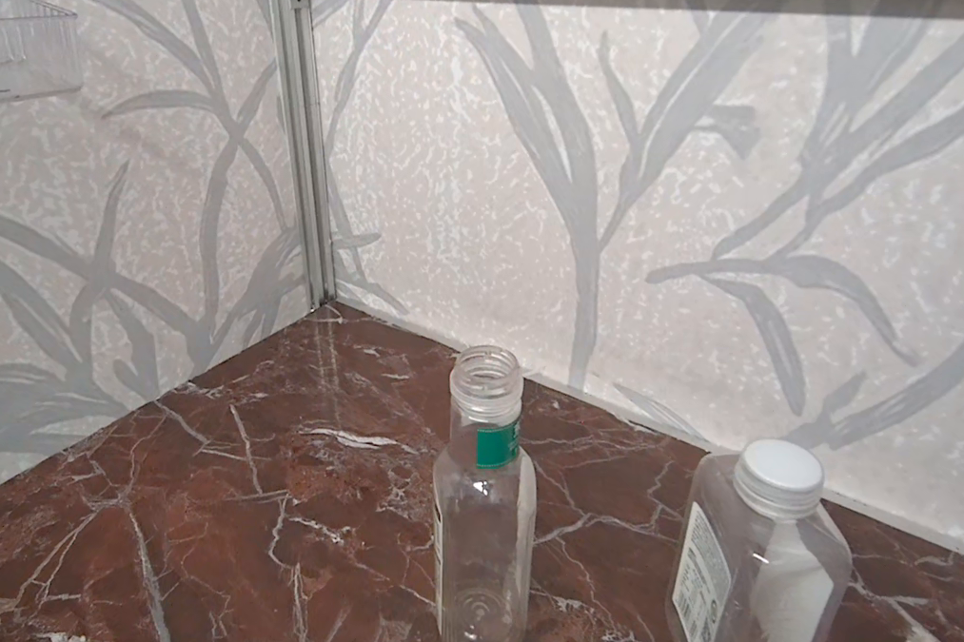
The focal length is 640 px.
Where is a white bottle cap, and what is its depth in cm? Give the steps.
Pixel: (777, 471)
Edge pixels: (763, 514), (794, 444)
Apparent size = sqrt((794 - 763)^2 + (514 - 444)^2) = 77 px
Actual size ≈ 4.0 cm
Depth = focal length * actual size / apparent size = 640 * 4.0 / 77 = 33.2 cm
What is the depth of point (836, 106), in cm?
47.7
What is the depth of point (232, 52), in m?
0.730
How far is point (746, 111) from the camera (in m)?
0.516
